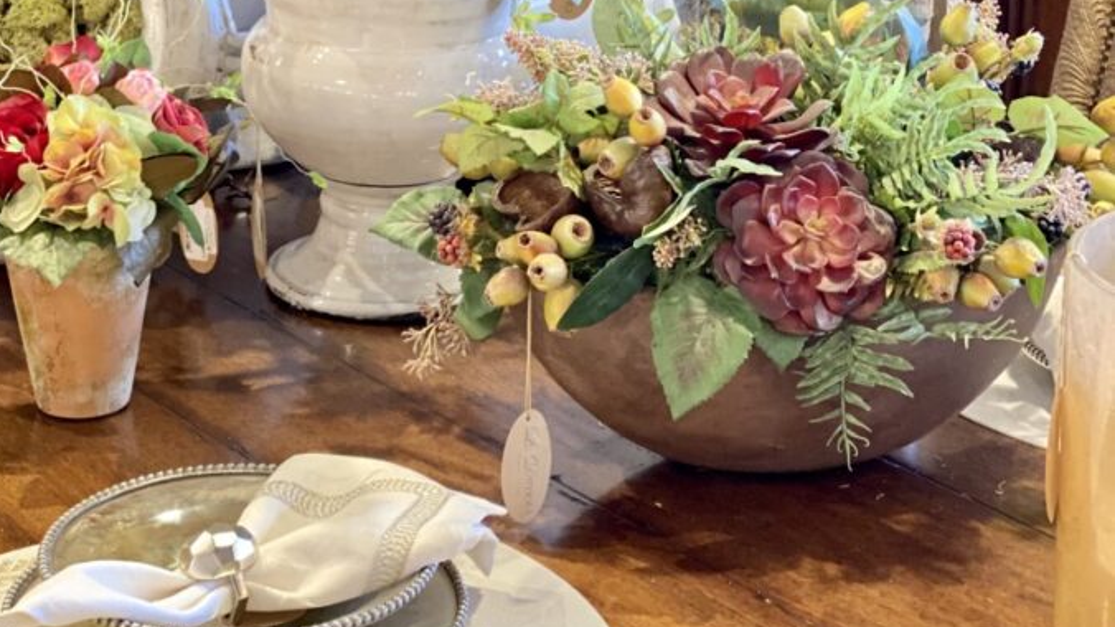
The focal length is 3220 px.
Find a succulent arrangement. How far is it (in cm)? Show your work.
Pixel: (762, 197)
Opposite edges: (388, 213), (1105, 170)
Apparent span = sqrt((1105 - 388)^2 + (213 - 170)^2) = 718 px
Actual span: about 43.5 cm
Distance = focal length * actual span / apparent span = 3220 * 43.5 / 718 = 195.1 cm
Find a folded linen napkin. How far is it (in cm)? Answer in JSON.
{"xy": [292, 551], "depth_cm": 185.2}
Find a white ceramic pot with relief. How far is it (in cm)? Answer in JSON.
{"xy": [360, 42], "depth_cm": 229.9}
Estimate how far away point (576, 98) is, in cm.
199.3
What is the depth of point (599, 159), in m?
1.958
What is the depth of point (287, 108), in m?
2.319
